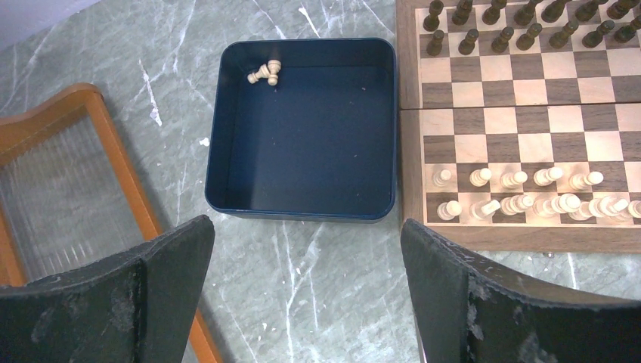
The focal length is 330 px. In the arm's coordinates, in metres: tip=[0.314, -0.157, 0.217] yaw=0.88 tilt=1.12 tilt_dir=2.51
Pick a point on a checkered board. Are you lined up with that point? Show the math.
Checkered board: pixel (575, 75)
Going straight down, the gripper lands at: (338, 243)
Offset right in the picture ≈ 0.243 m
Offset up in the picture ≈ 0.169 m
Picture right, in the arm's axes = (cos(yaw), sin(yaw)) = (cos(0.88), sin(0.88)) = (0.637, 0.771)
Picture up, in the arm's axes = (-sin(yaw), cos(yaw)) = (-0.771, 0.637)
Move = offset right × picture right + offset up × picture up = 0.243 × (0.637, 0.771) + 0.169 × (-0.771, 0.637) = (0.024, 0.295) m
New position = tip + move = (0.314, -0.157) + (0.024, 0.295) = (0.338, 0.138) m
Length of the move = √(0.024² + 0.295²) = 0.296 m
Lined up (within 0.02 m)? 0.296 ≥ 0.02, so no
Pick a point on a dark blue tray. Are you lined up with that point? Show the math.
Dark blue tray: pixel (301, 165)
Going straight down, the gripper lands at: (338, 243)
Offset right in the picture ≈ -0.042 m
Offset up in the picture ≈ 0.087 m
Picture right, in the arm's axes = (cos(yaw), sin(yaw)) = (cos(0.88), sin(0.88)) = (0.637, 0.771)
Picture up, in the arm's axes = (-sin(yaw), cos(yaw)) = (-0.771, 0.637)
Move = offset right × picture right + offset up × picture up = -0.042 × (0.637, 0.771) + 0.087 × (-0.771, 0.637) = (-0.094, 0.023) m
New position = tip + move = (0.314, -0.157) + (-0.094, 0.023) = (0.220, -0.134) m
Length of the move = √((-0.094)² + 0.023²) = 0.097 m
Lined up (within 0.02 m)? 0.097 ≥ 0.02, so no
